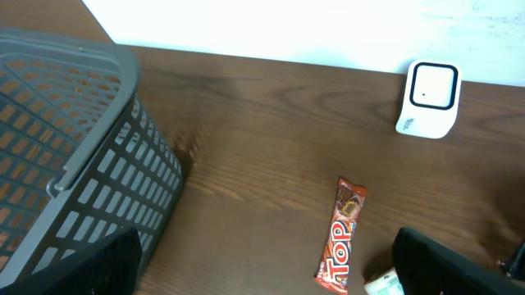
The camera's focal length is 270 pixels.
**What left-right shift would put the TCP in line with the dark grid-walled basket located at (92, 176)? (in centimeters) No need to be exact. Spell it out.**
left: eighteen centimetres

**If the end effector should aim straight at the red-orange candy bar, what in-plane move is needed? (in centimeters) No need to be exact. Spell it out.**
right: eleven centimetres; down: twenty-eight centimetres

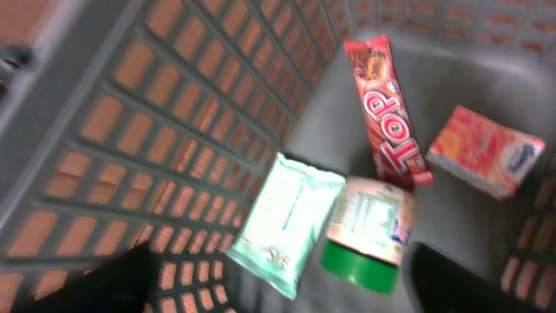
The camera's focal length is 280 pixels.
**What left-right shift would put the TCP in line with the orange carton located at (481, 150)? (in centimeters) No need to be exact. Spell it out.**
right: eighteen centimetres

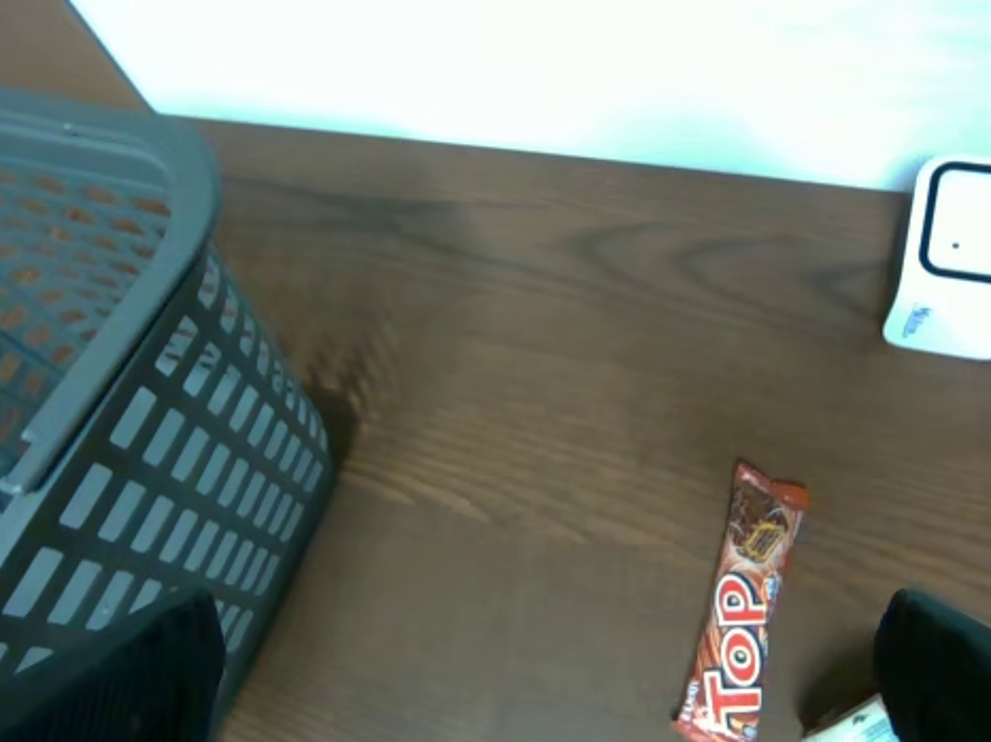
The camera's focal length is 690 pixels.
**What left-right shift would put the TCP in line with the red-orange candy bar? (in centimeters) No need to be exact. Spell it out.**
right: eleven centimetres

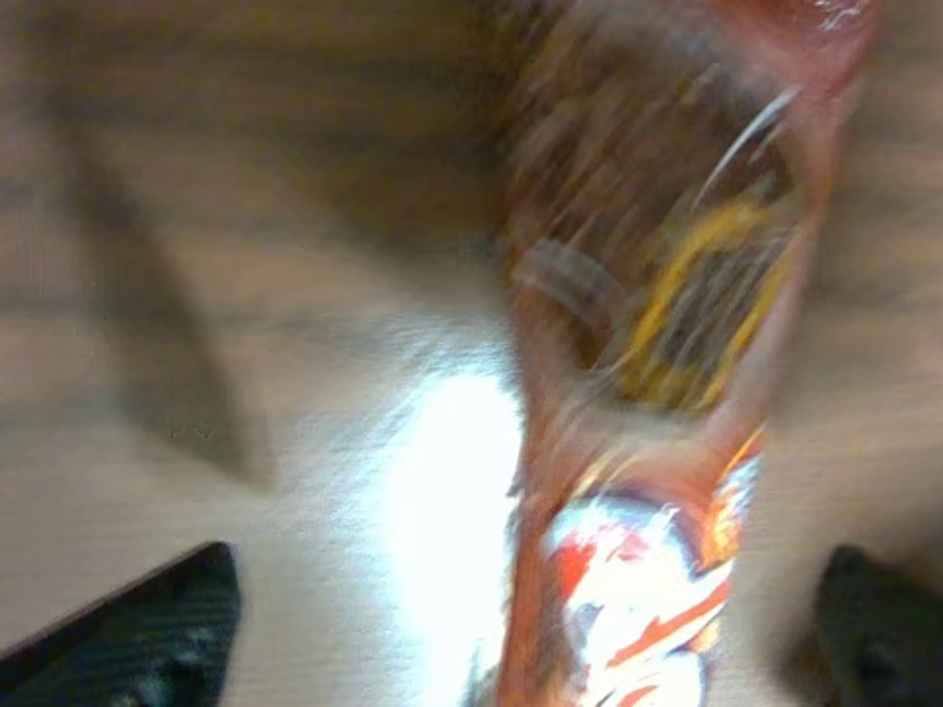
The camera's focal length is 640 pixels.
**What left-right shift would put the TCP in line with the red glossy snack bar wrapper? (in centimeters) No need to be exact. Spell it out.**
right: two centimetres

